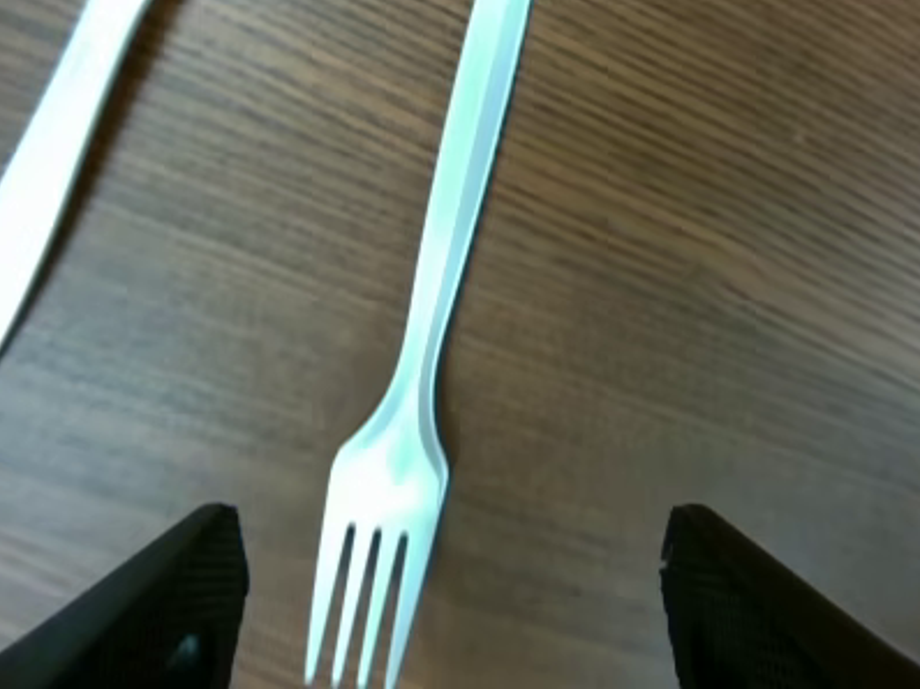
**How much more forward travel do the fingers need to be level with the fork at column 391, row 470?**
0.06 m along the approach axis.

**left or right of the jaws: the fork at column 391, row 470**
I'm going with left.

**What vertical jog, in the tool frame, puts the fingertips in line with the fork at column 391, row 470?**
The gripper should go 0.04 m down.

